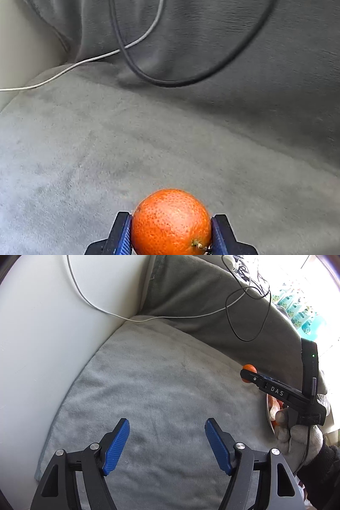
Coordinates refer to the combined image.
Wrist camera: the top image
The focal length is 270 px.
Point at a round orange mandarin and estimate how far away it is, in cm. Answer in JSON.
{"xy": [171, 230], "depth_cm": 10.2}
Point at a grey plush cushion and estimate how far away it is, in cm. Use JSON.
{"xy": [62, 156], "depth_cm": 23.6}
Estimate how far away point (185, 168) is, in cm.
20.6
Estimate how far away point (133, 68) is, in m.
0.279
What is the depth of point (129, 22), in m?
0.231
